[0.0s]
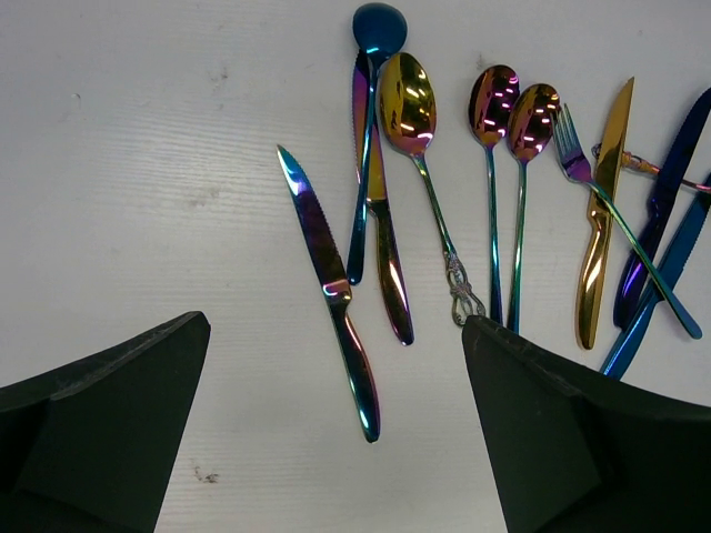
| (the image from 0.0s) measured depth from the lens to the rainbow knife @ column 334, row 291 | 30.2cm |
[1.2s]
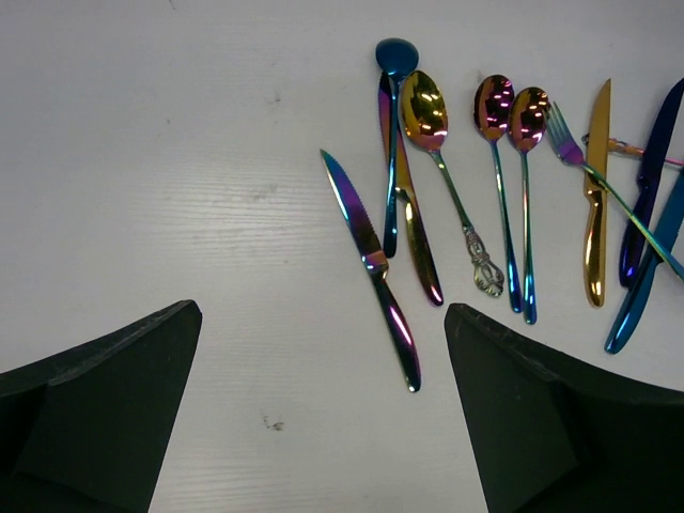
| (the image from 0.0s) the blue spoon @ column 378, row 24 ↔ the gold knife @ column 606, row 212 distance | 22.2cm |
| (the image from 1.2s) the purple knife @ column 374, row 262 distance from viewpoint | 34.8cm |
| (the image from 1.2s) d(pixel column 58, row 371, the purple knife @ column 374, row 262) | 27.9cm |
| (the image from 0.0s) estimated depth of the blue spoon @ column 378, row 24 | 30.5cm |
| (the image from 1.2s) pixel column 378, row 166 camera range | 36.4cm |
